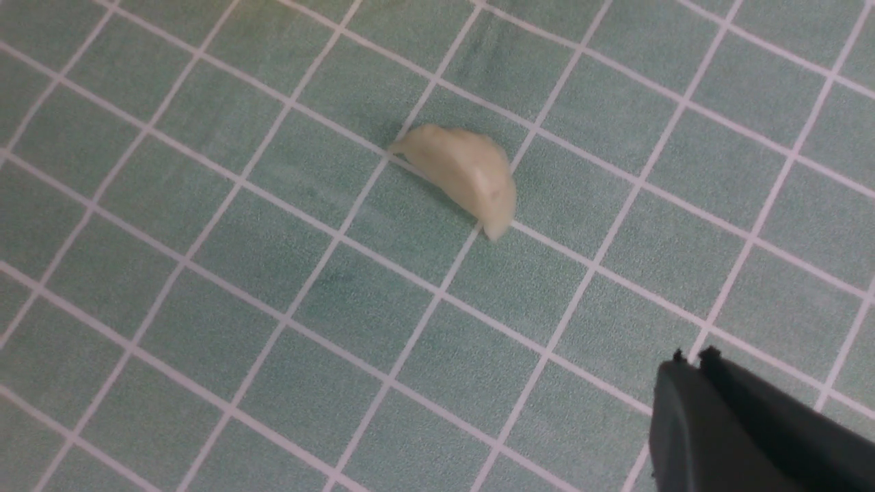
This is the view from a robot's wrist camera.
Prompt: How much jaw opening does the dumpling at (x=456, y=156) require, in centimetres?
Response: about 3 cm

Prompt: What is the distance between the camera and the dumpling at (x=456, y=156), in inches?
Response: about 9 in

